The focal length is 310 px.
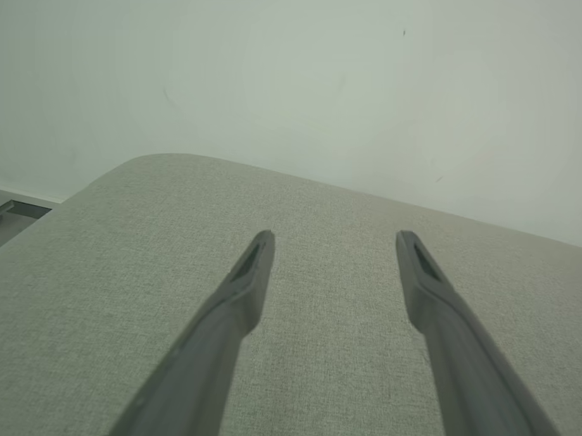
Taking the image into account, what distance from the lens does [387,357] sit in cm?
23.1

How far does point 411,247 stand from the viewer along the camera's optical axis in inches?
3.51

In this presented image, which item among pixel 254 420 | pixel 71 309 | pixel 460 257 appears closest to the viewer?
pixel 254 420

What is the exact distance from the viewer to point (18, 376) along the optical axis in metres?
0.196

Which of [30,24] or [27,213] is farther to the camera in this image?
[27,213]

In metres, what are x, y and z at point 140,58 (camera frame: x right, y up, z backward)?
(-0.276, 0.294, -0.583)

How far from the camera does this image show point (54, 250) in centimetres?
28.8

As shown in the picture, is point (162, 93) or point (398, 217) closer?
point (398, 217)

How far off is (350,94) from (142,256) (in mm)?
459

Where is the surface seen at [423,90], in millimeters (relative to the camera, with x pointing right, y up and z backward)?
(252, 243, -549)

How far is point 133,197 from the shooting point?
0.367 m

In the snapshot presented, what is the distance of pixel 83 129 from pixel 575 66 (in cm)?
97.9

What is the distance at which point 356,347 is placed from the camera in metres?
0.235

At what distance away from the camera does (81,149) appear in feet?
2.273

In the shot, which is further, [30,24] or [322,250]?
[30,24]

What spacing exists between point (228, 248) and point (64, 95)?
57.3cm

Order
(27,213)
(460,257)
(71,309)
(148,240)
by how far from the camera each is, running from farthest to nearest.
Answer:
(27,213)
(460,257)
(148,240)
(71,309)

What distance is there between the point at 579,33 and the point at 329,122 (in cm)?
48.6

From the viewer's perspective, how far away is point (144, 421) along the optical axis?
0.054 m

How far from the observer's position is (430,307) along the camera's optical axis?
2.85 inches

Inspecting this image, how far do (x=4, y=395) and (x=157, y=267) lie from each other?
0.119 meters

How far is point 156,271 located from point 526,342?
0.339 meters

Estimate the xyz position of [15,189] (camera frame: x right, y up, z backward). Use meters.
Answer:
(-0.633, 0.066, -0.762)
